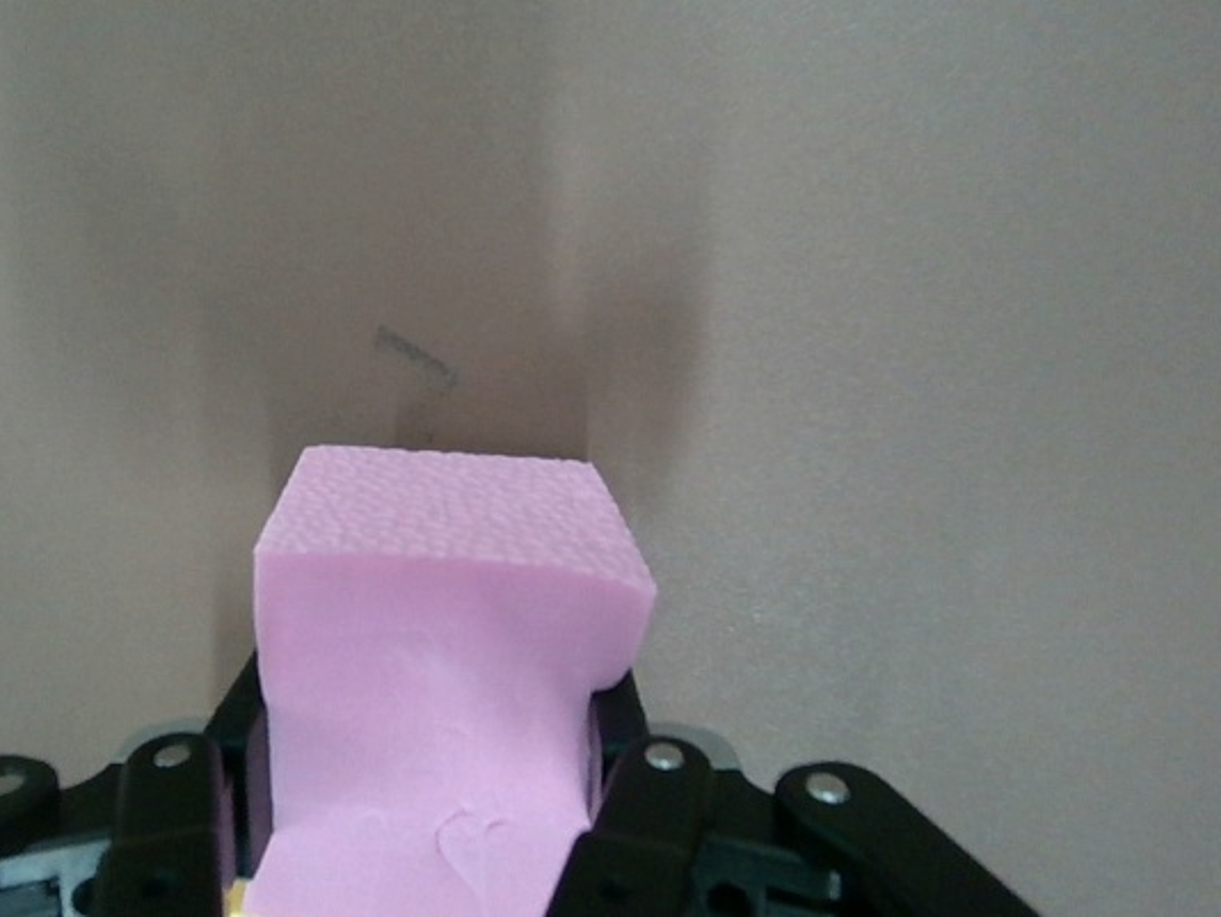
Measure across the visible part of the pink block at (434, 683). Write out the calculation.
Actual size ≈ 4.9 cm
Edge pixels: (263, 680), (604, 687)
Size in pixels = √((604 - 263)² + (687 - 680)²) = 341 px
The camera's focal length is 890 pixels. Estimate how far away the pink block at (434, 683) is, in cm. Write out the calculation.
Distance = focal length × actual size / size in pixels = 890 × 4.9 / 341 = 12.8 cm
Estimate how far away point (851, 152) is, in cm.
17.4
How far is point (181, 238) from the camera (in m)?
0.19
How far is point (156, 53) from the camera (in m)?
0.18
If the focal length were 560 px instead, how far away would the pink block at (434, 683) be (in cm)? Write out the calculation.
Distance = focal length × actual size / size in pixels = 560 × 4.9 / 341 = 8.0 cm
